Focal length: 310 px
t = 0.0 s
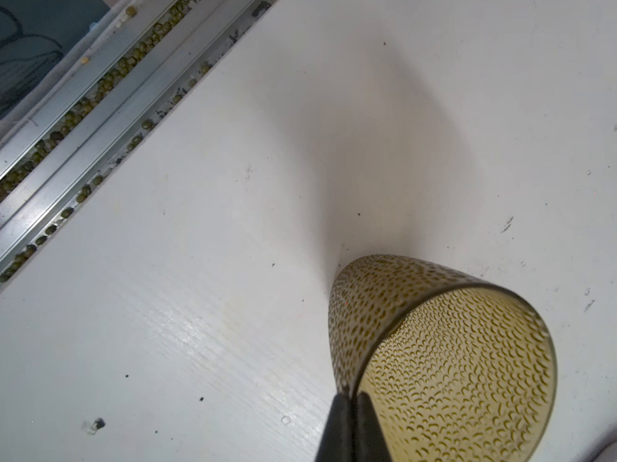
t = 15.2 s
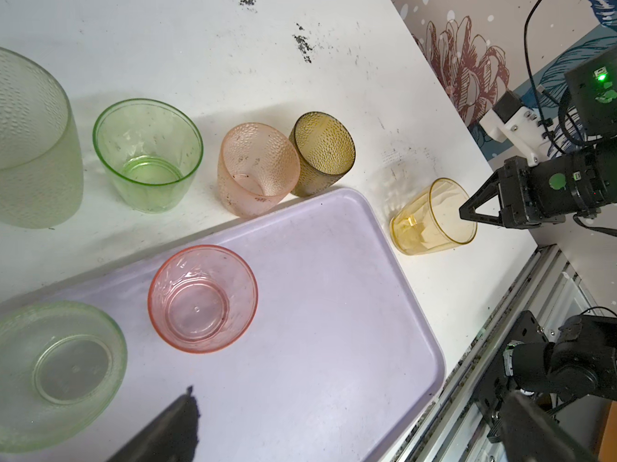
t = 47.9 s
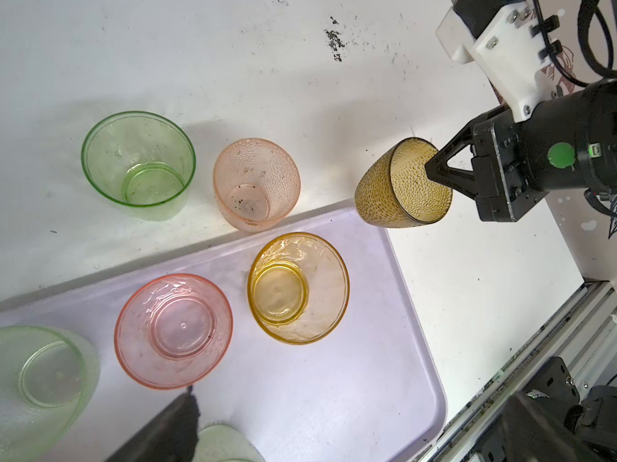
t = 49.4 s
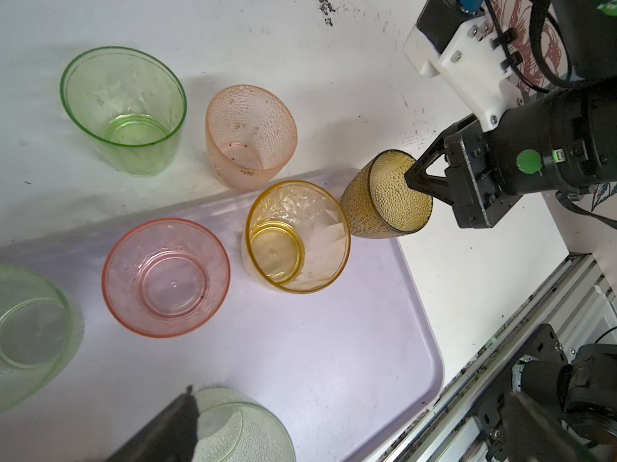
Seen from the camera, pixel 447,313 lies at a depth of thirty-nine centimetres.
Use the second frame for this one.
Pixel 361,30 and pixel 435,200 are thirty-five centimetres apart.
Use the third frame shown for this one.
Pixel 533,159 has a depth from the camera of eighteen centimetres.
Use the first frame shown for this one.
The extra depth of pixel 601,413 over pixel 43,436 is four centimetres.
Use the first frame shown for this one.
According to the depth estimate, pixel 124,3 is twenty centimetres from the camera.
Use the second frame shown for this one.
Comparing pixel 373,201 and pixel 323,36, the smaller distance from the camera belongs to pixel 373,201.
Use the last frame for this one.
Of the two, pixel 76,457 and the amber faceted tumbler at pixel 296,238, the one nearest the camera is pixel 76,457.
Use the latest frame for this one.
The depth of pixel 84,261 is twenty-seven centimetres.
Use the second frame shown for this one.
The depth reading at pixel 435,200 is thirty-seven centimetres.
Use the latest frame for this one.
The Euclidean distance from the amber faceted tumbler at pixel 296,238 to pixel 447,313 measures twenty-two centimetres.
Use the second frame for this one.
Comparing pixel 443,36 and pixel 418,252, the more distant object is pixel 443,36.
